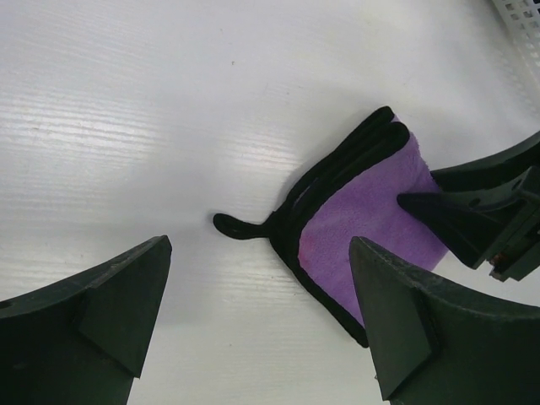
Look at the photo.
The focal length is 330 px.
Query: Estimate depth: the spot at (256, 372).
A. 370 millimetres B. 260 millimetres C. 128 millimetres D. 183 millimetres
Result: B
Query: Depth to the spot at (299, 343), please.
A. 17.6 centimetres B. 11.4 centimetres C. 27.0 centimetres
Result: C
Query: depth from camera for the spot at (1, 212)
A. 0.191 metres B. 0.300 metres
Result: A
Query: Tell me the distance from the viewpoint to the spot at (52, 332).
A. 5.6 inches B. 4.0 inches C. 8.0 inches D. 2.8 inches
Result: D
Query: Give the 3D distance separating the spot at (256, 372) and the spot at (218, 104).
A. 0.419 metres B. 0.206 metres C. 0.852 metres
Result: B
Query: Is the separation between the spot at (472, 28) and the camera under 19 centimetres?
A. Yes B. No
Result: B
